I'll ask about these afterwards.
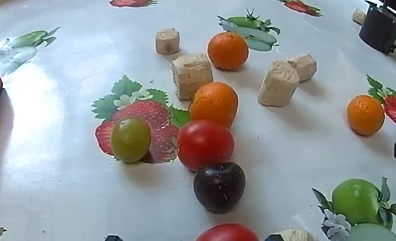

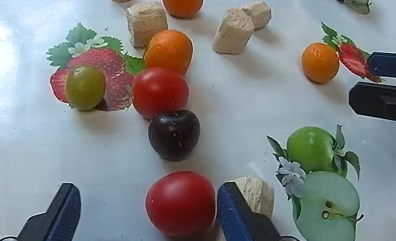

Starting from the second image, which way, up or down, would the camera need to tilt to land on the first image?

up

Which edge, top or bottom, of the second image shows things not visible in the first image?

bottom

